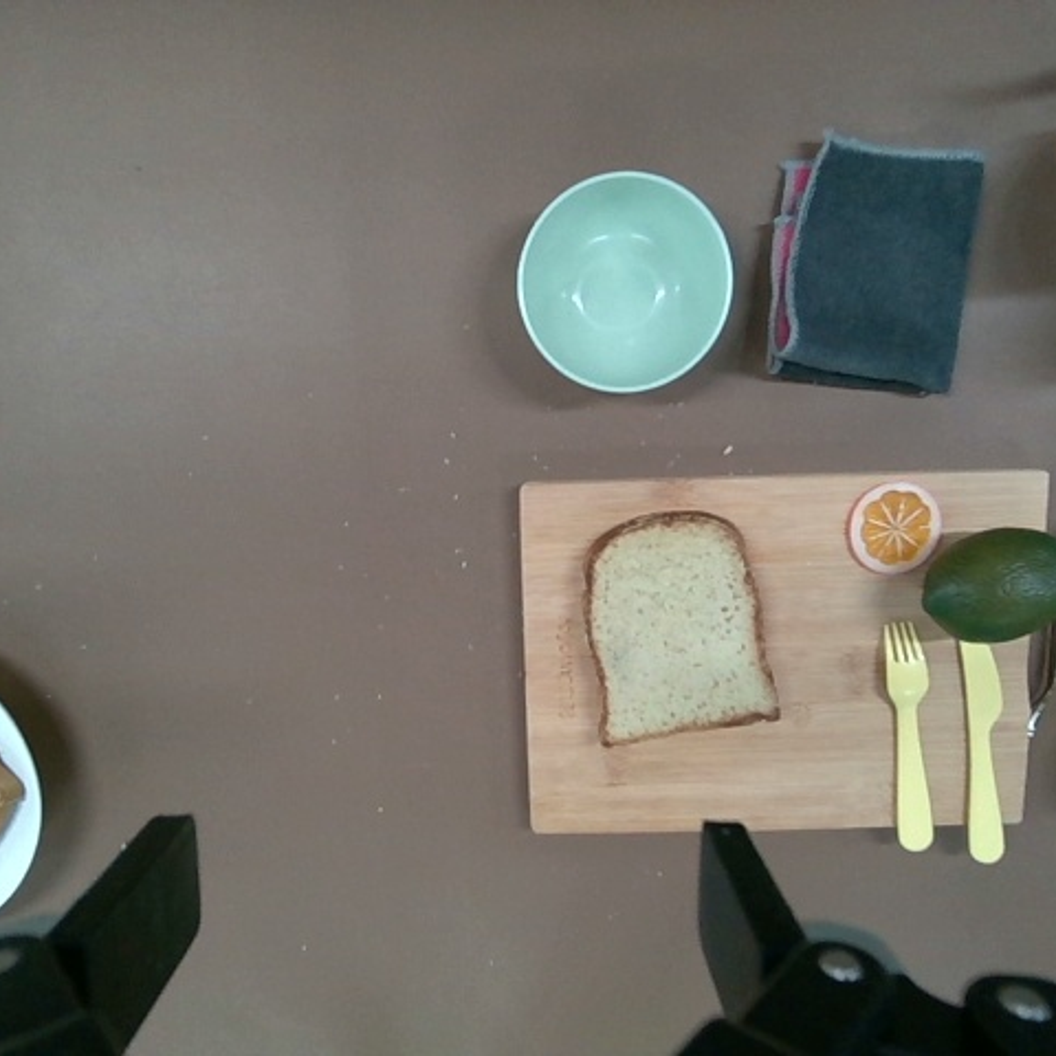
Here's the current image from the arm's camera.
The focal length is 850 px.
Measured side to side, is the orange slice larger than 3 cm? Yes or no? yes
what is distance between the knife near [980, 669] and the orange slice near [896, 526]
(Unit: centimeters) 11.1
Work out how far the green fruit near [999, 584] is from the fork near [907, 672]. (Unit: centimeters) 8.7
